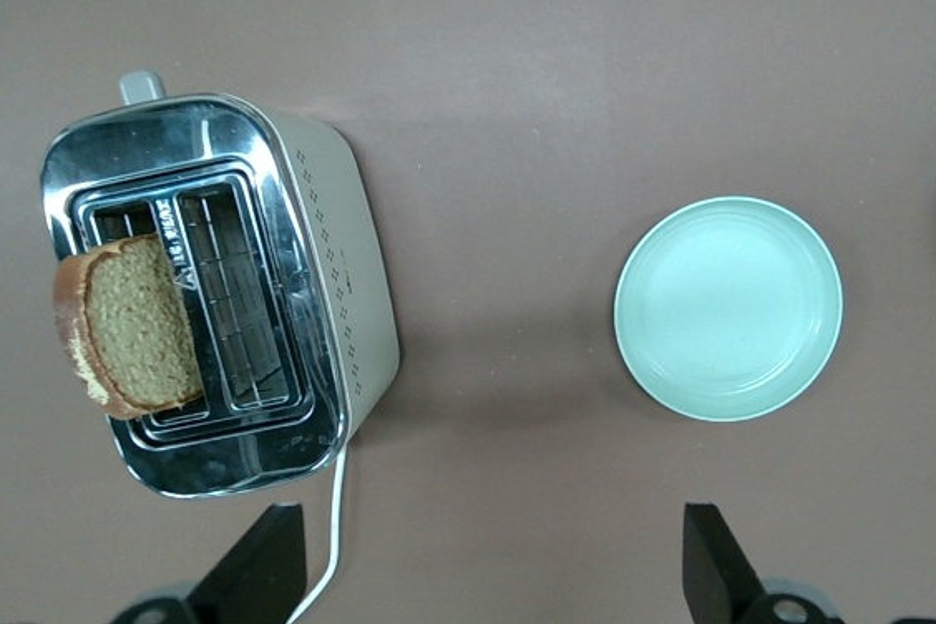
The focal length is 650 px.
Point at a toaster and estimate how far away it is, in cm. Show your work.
Location: (249, 191)
Edges: (172, 97), (287, 480)
Size in the image = sqrt((287 - 172)**2 + (480 - 97)**2) = 400 px
Physical size ~ 24.5 cm
Depth = focal length * physical size / size in the image = 650 * 24.5 / 400 = 39.8 cm
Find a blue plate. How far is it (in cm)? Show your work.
Location: (727, 292)
Edges: (614, 309), (842, 309)
Size in the image = 842 - 614 = 228 px
Physical size ~ 19.9 cm
Depth = focal length * physical size / size in the image = 650 * 19.9 / 228 = 56.7 cm
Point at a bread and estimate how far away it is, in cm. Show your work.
Location: (120, 309)
Edges: (98, 248), (151, 412)
Size in the image = sqrt((151 - 98)**2 + (412 - 248)**2) = 172 px
Physical size ~ 10.1 cm
Depth = focal length * physical size / size in the image = 650 * 10.1 / 172 = 38.2 cm
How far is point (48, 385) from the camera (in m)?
0.589
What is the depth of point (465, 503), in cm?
60.7
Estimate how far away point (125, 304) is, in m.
0.374
